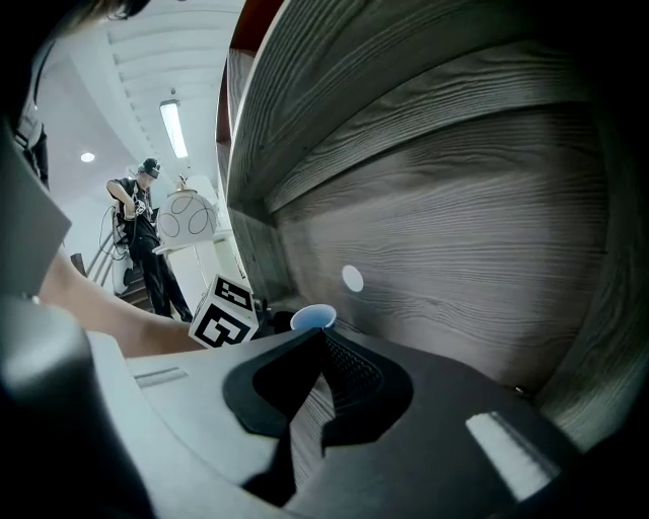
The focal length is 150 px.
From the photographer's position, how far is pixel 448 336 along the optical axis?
0.142m

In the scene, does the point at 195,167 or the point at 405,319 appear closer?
the point at 405,319

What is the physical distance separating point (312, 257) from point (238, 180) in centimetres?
21.5

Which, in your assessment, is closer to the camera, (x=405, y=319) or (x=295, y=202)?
(x=405, y=319)

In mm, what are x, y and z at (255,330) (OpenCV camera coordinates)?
(-80, 85, 156)

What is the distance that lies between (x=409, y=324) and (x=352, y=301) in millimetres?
111

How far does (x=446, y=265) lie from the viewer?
0.131 m

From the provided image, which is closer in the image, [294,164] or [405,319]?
[405,319]

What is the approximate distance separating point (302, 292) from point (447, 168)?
43.1 centimetres

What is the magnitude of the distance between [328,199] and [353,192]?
0.055 meters

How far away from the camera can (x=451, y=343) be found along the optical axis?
5.50 inches

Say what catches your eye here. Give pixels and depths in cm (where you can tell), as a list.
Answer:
- cup (313, 318): 25.1 cm
- person (142, 239)

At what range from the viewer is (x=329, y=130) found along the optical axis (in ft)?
0.513

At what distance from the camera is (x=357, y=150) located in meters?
0.155

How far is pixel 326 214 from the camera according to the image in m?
0.255

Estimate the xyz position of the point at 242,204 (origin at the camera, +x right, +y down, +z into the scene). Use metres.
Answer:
(-0.242, -0.154, 0.405)

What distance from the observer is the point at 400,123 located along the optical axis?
107 millimetres

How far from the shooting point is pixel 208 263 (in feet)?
2.552
